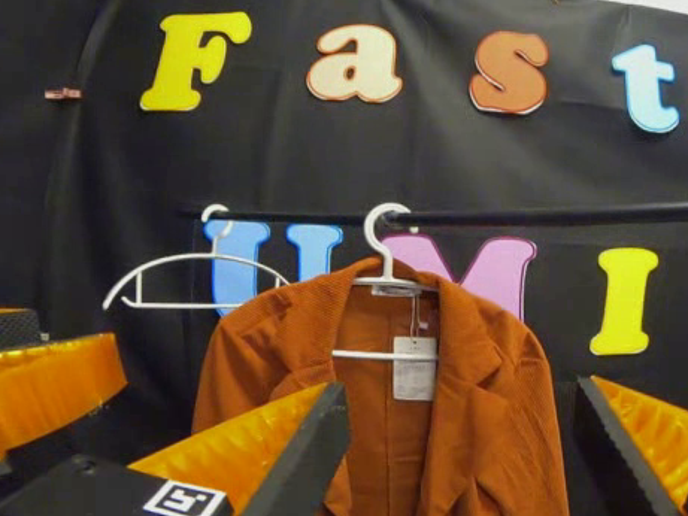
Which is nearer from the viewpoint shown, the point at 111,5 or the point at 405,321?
the point at 405,321

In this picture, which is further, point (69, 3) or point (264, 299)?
point (69, 3)

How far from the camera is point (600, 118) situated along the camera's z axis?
3.306ft

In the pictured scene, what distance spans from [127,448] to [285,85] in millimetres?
1153

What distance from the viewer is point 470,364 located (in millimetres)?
506

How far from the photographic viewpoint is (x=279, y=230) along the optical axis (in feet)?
3.54

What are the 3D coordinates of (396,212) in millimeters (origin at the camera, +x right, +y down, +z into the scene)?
(57, -56, 520)

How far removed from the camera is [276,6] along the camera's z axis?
109.2cm

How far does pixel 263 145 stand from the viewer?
3.552 ft

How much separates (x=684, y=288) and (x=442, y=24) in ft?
3.28

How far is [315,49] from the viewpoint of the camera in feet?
3.56

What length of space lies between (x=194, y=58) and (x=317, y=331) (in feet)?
3.10

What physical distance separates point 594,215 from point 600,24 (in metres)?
1.07

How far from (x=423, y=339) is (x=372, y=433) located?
147mm

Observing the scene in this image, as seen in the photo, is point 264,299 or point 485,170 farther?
point 485,170

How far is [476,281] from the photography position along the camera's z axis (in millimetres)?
1019

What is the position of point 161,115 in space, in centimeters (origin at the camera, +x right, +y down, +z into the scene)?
(-47.5, -37.3, 109.5)

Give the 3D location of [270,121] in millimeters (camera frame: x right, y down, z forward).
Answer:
(-183, -355, 1082)

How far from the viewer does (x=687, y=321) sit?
37.80 inches

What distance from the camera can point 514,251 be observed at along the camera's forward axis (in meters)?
1.01

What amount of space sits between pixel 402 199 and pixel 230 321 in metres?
0.64
